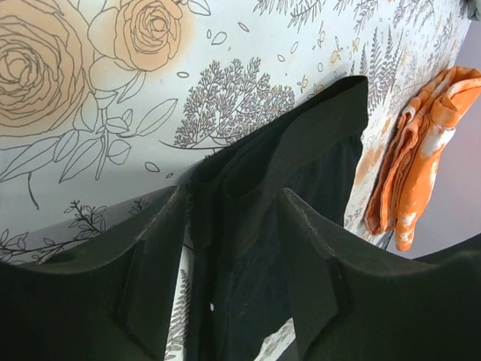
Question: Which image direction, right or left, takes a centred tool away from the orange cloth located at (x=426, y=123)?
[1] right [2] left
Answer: 2

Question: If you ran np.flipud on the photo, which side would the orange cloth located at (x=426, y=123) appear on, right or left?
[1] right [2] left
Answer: 1

